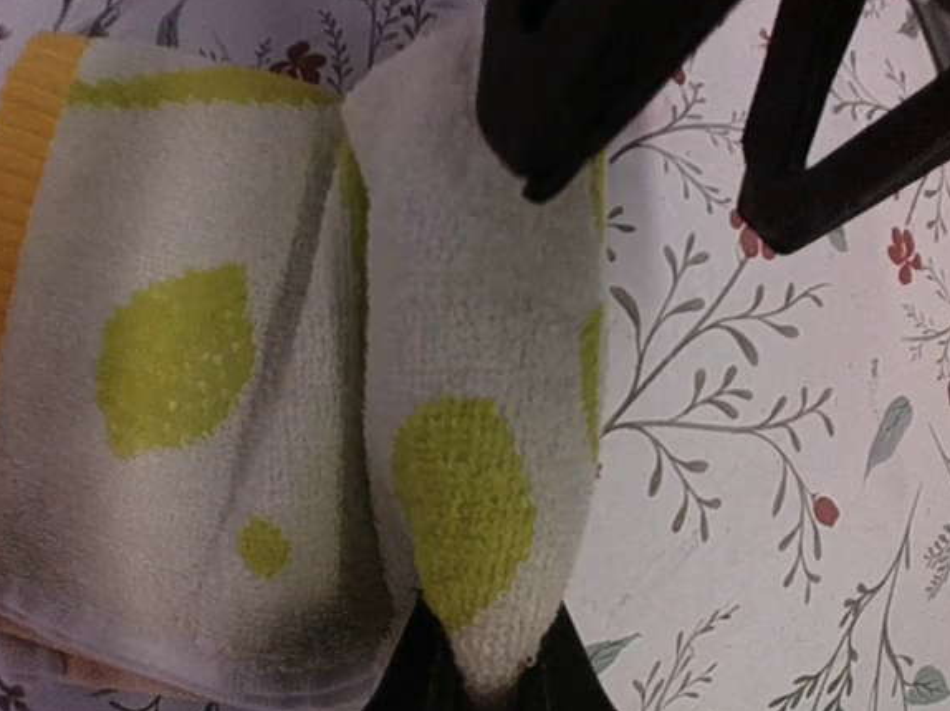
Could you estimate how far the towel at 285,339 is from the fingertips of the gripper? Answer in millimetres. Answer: 61
